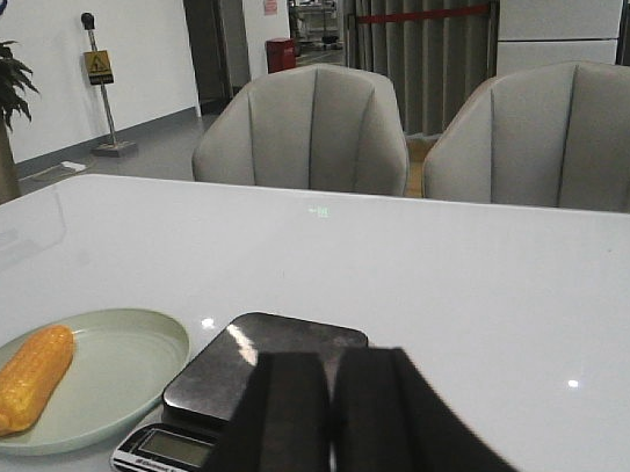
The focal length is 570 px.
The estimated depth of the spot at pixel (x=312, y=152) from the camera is 1341 millimeters.
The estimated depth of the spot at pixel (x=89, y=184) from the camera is 1109 millimeters.
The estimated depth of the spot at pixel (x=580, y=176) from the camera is 1111 millimeters.
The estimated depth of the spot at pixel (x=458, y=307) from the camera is 618 millimeters.
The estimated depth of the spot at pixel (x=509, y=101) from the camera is 1145 millimeters.
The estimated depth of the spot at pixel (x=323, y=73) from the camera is 1317 millimeters.
